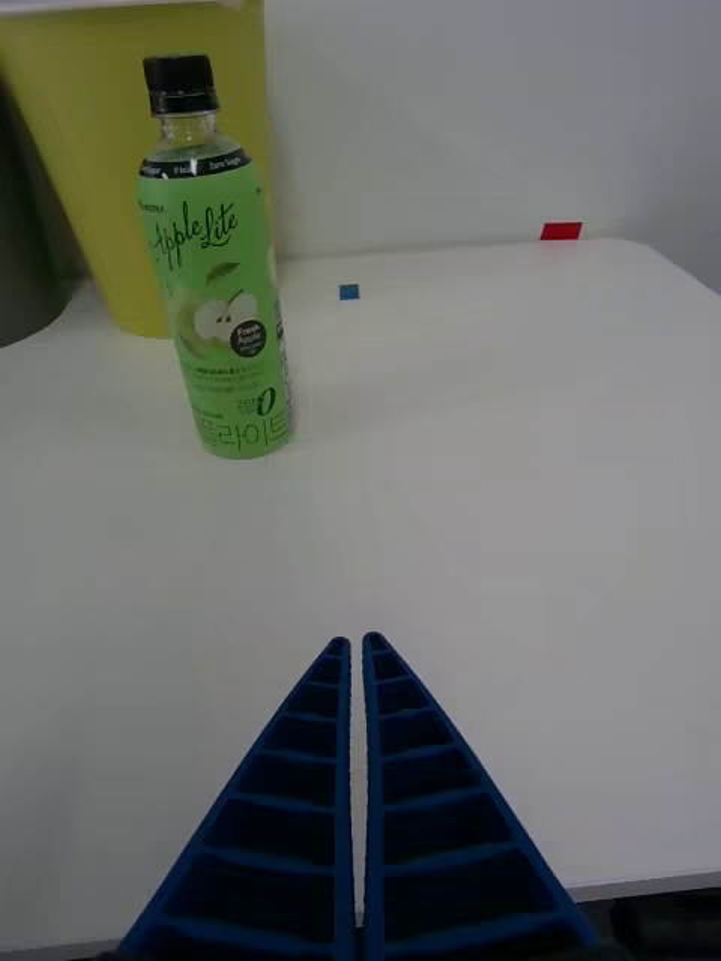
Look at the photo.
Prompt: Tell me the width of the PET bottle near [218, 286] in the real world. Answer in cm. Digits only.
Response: 5.9

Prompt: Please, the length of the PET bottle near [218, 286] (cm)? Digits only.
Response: 20.2

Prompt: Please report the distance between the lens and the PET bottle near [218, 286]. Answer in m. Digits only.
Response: 0.296

